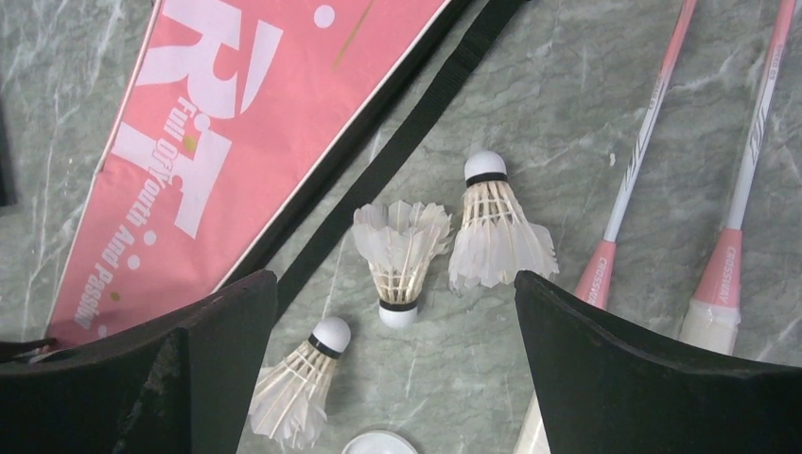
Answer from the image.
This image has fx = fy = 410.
Question: For a loop over y counting up from 0 in top-left-origin pixel coordinates, which is reached first, the white feather shuttlecock near (x=502, y=245) or the black strap near (x=441, y=87)?
Answer: The black strap.

Question: Which of the black strap near (x=441, y=87) or the white feather shuttlecock near (x=502, y=245) survives longer if the picture is cropped downward from its top?
Answer: The white feather shuttlecock.

